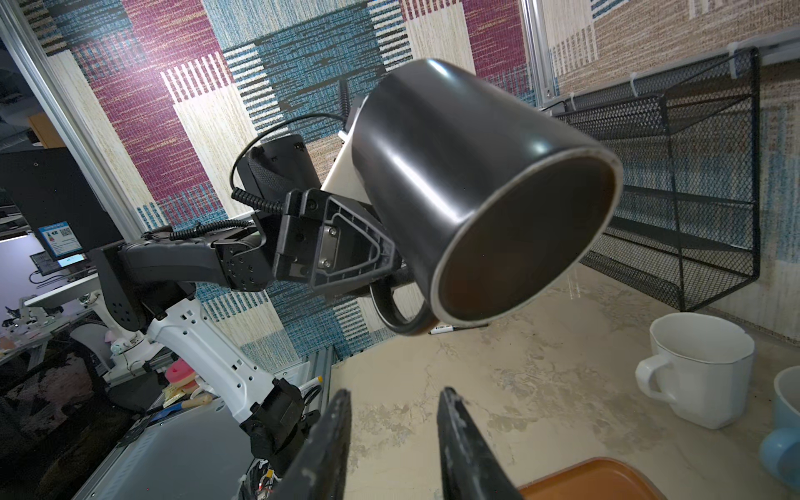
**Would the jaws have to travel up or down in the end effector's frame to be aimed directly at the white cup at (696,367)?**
down

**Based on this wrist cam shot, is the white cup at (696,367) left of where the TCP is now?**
no

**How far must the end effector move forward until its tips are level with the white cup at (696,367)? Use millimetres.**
158 mm

